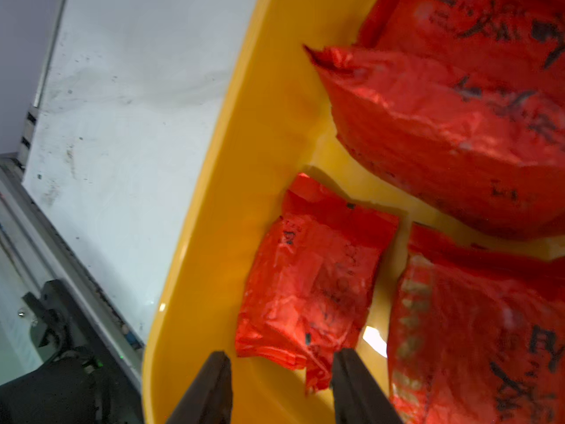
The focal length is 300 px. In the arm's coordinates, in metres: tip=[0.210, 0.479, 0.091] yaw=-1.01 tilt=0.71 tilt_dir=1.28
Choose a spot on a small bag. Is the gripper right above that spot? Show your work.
Small bag: at (314, 287)
Spot straight below the gripper: (326, 324)
Offset right in the image ~ -0.005 m
Offset up in the image ~ 0.014 m
Image right, in the arm's axes = (cos(yaw), sin(yaw)) = (cos(-1.01), sin(-1.01)) = (0.532, -0.847)
Image up, in the arm's axes = (-sin(yaw), cos(yaw)) = (0.847, 0.532)
Move = offset right * image right + offset up * image up = -0.005 * (0.532, -0.847) + 0.014 * (0.847, 0.532) = (0.009, 0.012) m
Target = tip + move = (0.210, 0.479) + (0.009, 0.012) = (0.219, 0.491) m
Distance to move = sqrt(0.009**2 + 0.012**2) = 0.015 m
Lined up (within 0.02 m)? 0.015 < 0.02, so yes
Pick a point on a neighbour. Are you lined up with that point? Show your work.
Neighbour: at (492, 350)
Spot straight below the gripper: (326, 324)
Offset right in the image ~ 0.060 m
Offset up in the image ~ 0.004 m
Image right, in the arm's axes = (cos(yaw), sin(yaw)) = (cos(-1.01), sin(-1.01)) = (0.532, -0.847)
Image up, in the arm's axes = (-sin(yaw), cos(yaw)) = (0.847, 0.532)
Move = offset right * image right + offset up * image up = 0.060 * (0.532, -0.847) + 0.004 * (0.847, 0.532) = (0.035, -0.049) m
Target = tip + move = (0.210, 0.479) + (0.035, -0.049) = (0.245, 0.430) m
Distance to move = sqrt(0.035**2 + (-0.049)**2) = 0.060 m
Lined up (within 0.02 m)? 0.060 >= 0.02, so no
